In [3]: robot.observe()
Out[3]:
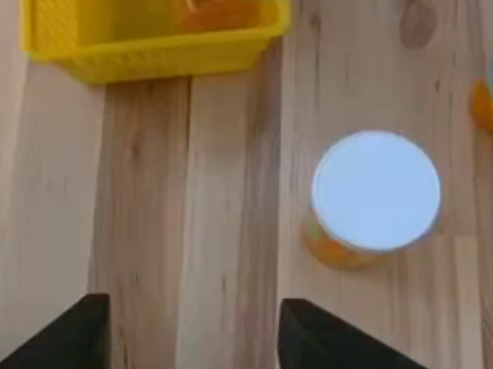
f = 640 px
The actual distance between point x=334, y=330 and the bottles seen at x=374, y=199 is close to 15 cm.
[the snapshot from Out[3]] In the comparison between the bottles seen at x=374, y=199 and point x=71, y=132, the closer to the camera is the bottles seen at x=374, y=199.
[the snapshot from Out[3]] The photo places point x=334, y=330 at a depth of 9 cm.
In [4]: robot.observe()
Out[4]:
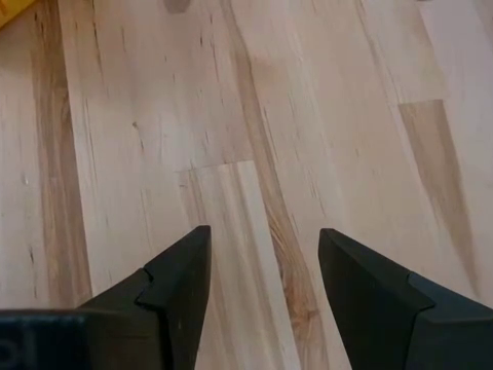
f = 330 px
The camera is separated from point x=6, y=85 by 16 cm.
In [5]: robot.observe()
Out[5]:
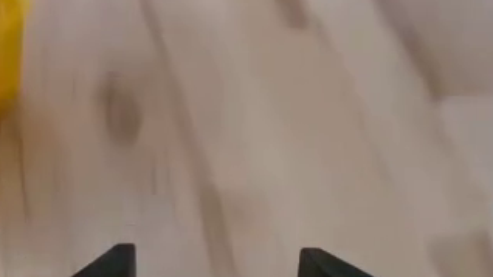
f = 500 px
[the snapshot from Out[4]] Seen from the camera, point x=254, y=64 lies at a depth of 19 cm.
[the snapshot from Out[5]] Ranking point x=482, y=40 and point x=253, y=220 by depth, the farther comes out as point x=482, y=40.
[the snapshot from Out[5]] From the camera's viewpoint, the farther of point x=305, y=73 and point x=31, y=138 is point x=305, y=73.
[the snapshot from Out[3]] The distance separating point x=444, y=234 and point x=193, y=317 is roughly 12 cm.
